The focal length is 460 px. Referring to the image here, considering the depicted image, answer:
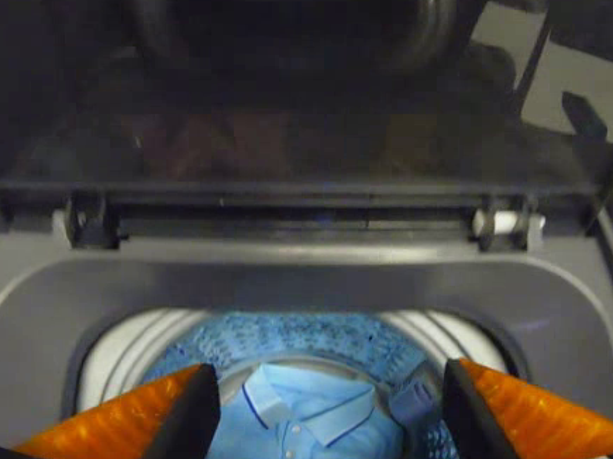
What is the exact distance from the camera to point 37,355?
22.8cm

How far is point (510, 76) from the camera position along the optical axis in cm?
17.6

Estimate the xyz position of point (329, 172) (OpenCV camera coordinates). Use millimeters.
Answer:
(11, -32, 222)

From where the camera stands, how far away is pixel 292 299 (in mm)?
278

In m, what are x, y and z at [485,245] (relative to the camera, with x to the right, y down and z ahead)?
(0.098, 0.012, 0.241)

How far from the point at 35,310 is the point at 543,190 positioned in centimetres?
29.8

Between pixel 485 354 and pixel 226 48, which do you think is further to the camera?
pixel 485 354

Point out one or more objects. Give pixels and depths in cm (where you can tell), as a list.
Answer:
- perforated drum (324, 340)
- top-loading washing machine (16, 340): 21.4 cm

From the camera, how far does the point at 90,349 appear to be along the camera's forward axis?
281 mm

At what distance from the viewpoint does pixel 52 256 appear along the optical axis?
227 mm

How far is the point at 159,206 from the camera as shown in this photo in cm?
23.6

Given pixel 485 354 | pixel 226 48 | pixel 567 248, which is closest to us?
pixel 226 48

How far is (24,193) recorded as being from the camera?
0.727ft

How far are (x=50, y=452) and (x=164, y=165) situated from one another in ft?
0.525

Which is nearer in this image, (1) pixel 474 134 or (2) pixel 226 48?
(2) pixel 226 48

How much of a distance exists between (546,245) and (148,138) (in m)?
0.223

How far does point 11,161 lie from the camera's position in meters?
0.205

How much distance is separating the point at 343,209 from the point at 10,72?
0.602 feet
